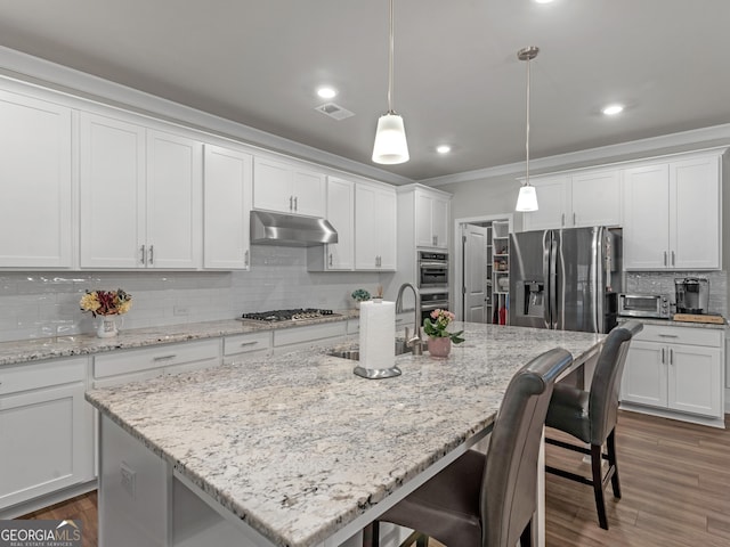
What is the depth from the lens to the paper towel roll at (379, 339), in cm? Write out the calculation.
Edge pixels: (378, 300), (377, 370)
Real size across the view ≈ 27.9 cm
Size in pixels = √((378 − 377)² + (370 − 300)²) = 70 px
Focal length ≈ 410 px
Depth = focal length × real size ÷ size in pixels = 410 × 27.9 ÷ 70 = 163.4 cm
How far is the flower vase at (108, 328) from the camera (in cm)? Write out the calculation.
Edge pixels: (107, 315), (107, 338)
Real size across the view ≈ 15.7 cm
Size in pixels = 338 − 315 = 23 px
Depth = focal length × real size ÷ size in pixels = 410 × 15.7 ÷ 23 = 279.9 cm
